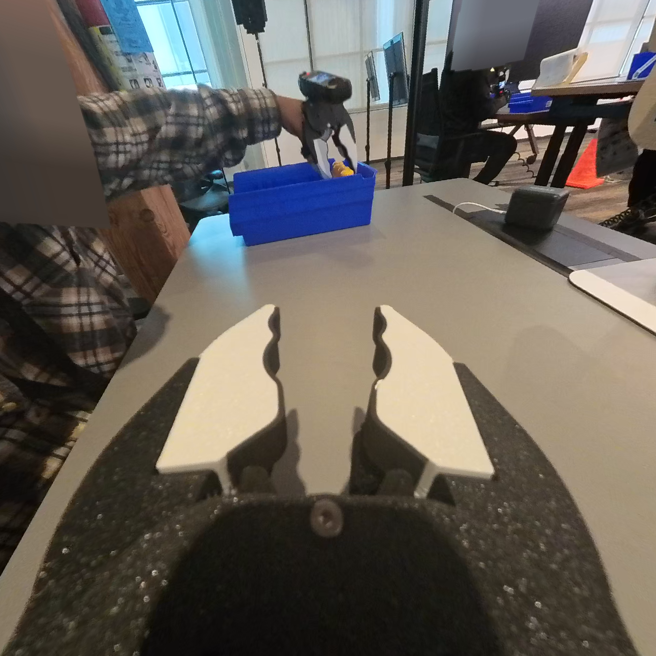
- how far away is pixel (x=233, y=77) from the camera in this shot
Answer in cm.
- I'd say 372.4cm.
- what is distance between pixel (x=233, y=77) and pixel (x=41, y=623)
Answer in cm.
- approx 518.5cm
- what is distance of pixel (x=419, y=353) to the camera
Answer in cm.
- It's roughly 9.6cm from the lens.
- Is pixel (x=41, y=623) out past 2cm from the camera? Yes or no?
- yes
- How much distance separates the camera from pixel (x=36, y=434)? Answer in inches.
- Around 10.1in.
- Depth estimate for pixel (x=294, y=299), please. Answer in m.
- I'd estimate 0.396m.
